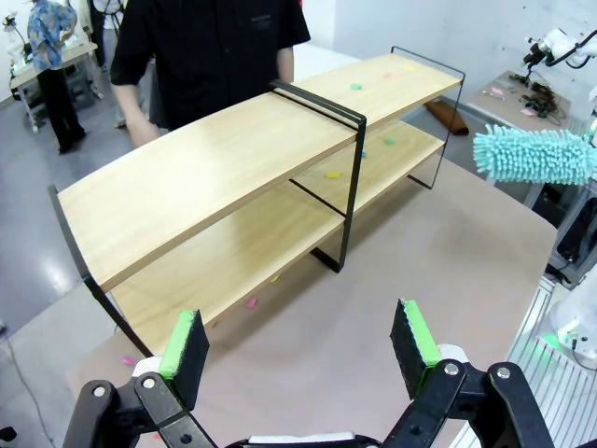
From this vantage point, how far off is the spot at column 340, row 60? 165 cm
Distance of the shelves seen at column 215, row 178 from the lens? 39 cm
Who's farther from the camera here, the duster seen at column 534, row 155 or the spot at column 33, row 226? the spot at column 33, row 226
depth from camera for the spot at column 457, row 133 270 cm
